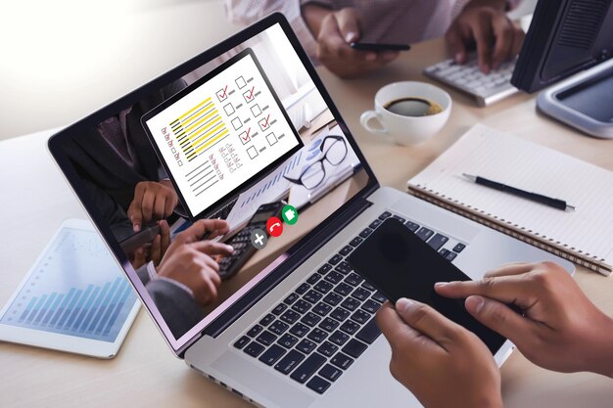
(1) What distance is the black smartphone at (414, 275) from the camera at? Use centimetres.
Solution: 85.1 centimeters
(2) What's the depth to the white coffee cup at (405, 122)? Use centimetres.
Solution: 107.9 centimeters
(3) For the log: distance between the black smartphone at (414, 275) and the black pen at (521, 193)? Use centimetres.
Solution: 22.2 centimeters
